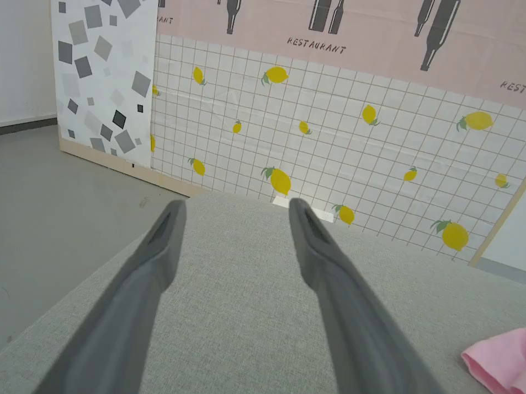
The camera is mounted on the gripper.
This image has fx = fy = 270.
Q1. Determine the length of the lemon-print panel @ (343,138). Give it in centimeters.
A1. approximately 123.9 cm

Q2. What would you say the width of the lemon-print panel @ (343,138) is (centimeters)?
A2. approximately 47.2 cm

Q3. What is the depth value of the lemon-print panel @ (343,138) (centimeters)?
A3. approximately 87.4 cm

